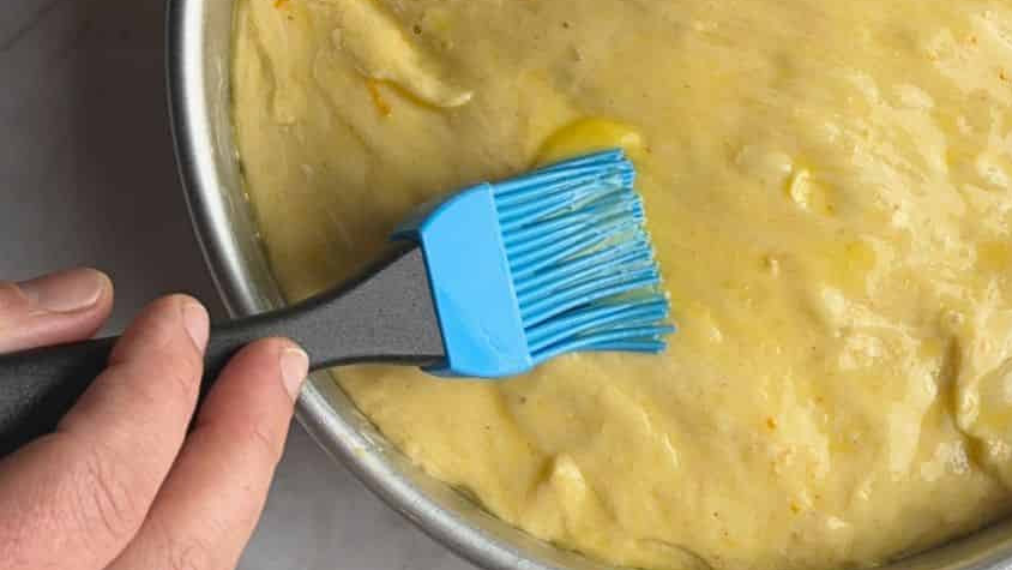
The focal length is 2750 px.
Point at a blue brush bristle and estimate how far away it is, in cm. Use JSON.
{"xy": [582, 259], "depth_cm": 56.1}
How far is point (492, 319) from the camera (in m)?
0.556
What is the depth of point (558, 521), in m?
0.583
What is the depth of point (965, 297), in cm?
57.1
